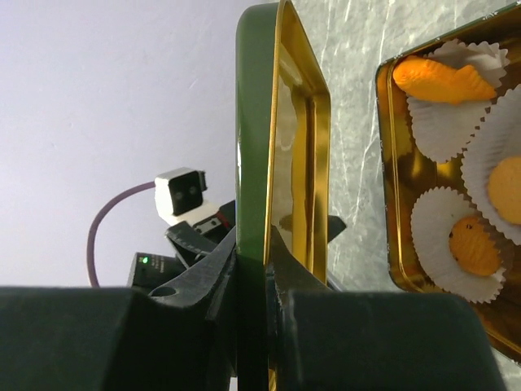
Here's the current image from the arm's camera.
The cookies located at (440, 79), length end to end?
=> 0.063 meters.
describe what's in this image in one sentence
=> A dark gripper is holding a green, gold-lined tin lid or tray upright, beside an open gold-lined tin with orange pieces and white paper cups on a speckled grey surface, with other robot hardware and a cable in the background.
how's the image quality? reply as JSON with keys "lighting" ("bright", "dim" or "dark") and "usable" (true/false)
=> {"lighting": "bright", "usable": true}
